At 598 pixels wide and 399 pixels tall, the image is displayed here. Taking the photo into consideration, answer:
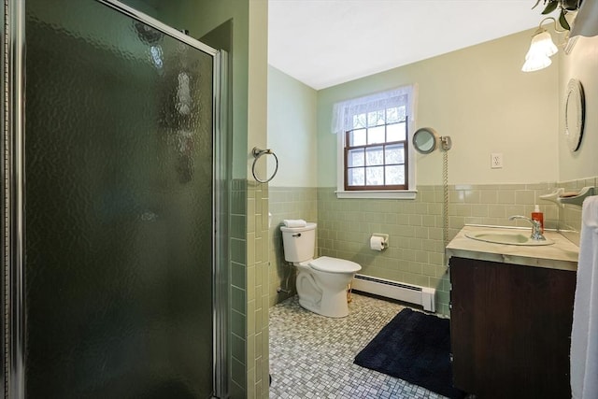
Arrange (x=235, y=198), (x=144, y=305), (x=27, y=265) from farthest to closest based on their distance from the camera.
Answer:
(x=235, y=198)
(x=144, y=305)
(x=27, y=265)

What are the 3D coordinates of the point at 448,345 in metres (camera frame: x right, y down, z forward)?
(1.03, 1.01, 1.86)

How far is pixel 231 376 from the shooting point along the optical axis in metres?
1.31

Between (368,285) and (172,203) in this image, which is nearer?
(172,203)

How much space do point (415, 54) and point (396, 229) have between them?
1594 mm

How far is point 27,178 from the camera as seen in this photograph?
780 millimetres

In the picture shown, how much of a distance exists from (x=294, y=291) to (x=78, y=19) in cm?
257

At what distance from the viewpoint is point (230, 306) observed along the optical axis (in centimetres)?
132

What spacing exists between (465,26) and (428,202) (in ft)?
4.54

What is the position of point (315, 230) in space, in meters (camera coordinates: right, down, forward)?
(0.17, 0.32, 2.79)

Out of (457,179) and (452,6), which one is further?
(457,179)

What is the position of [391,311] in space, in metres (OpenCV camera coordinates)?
(0.84, 1.01, 2.42)

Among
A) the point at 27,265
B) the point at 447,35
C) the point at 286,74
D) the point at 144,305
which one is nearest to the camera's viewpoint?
the point at 27,265

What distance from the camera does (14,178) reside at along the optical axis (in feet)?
2.47

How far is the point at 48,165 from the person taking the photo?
819 mm

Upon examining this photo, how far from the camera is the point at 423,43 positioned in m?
2.20

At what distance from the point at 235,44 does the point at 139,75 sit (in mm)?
471

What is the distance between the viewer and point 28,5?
0.77 meters

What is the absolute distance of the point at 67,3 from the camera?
0.85m

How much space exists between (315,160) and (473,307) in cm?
214

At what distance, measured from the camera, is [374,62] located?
2.50 meters

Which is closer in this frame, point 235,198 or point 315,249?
point 235,198

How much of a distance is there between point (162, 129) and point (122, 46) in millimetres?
307
